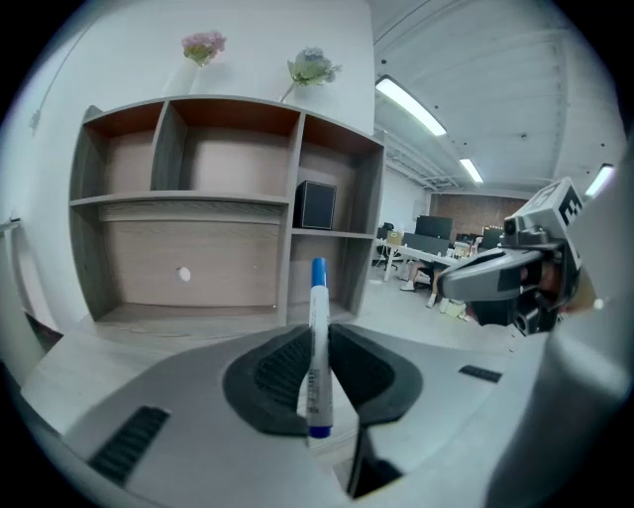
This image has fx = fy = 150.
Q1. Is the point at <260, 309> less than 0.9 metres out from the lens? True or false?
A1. True

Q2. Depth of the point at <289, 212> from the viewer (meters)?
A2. Estimated at 0.31 metres.

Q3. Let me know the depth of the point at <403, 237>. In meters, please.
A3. About 2.40 metres from the camera.

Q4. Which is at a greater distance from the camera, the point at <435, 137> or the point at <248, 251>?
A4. Probably the point at <435, 137>.

